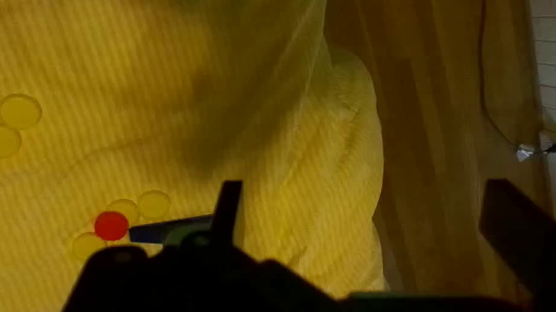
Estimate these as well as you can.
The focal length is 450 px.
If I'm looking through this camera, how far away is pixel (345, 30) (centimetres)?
approximately 125.3 cm
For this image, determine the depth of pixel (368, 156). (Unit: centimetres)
approximately 54.4 cm
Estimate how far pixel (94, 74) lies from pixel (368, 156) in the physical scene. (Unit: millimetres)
approximately 320 mm
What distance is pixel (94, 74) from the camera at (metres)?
approximately 0.400 m
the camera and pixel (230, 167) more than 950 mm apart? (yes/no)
no
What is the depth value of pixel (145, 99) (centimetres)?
approximately 41.6 cm
